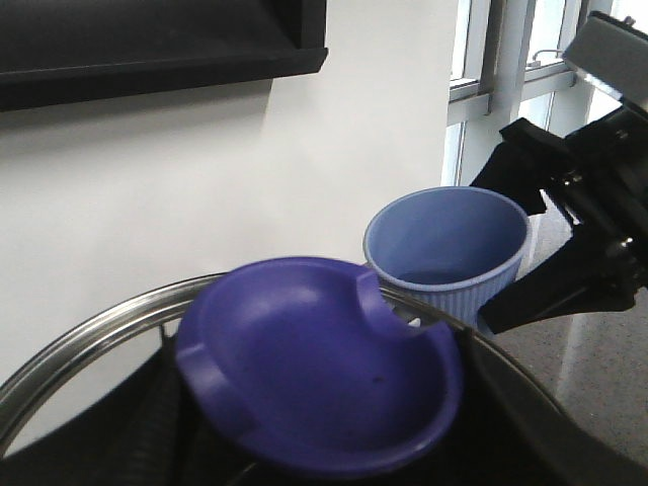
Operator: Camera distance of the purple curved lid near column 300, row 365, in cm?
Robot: 10.1 cm.
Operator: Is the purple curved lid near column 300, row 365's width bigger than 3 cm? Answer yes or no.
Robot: yes
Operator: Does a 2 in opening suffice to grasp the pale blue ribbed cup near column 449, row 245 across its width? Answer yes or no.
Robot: no
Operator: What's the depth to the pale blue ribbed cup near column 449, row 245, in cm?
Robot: That's 30.0 cm.
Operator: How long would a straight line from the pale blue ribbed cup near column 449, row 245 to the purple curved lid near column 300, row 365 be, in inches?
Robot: Roughly 8.5 in in a straight line.
